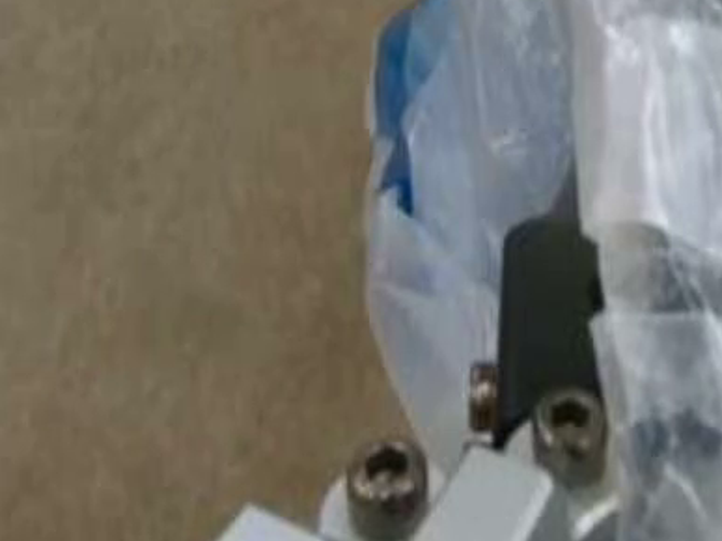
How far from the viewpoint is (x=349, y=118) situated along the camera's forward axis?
1.653ft

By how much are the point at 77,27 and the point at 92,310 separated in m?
0.133

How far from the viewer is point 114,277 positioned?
49.0 cm

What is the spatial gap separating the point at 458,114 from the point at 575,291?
6.8 centimetres

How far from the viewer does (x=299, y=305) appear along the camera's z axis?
474 millimetres

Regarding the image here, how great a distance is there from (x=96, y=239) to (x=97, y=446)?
83 millimetres

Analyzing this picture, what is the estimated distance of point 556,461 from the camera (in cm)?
9.8

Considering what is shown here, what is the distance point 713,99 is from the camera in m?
0.106

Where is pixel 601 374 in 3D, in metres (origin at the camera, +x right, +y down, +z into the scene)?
(0.028, 0.009, 0.104)

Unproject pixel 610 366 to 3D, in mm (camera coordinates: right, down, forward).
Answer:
(29, 8, 103)

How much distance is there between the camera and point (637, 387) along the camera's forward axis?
100 mm

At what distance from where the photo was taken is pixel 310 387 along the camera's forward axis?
1.509ft

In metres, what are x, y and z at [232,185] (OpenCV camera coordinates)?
(-0.064, -0.034, 0.498)

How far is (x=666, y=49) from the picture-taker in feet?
0.355

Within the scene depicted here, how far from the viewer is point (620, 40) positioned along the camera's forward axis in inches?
4.35
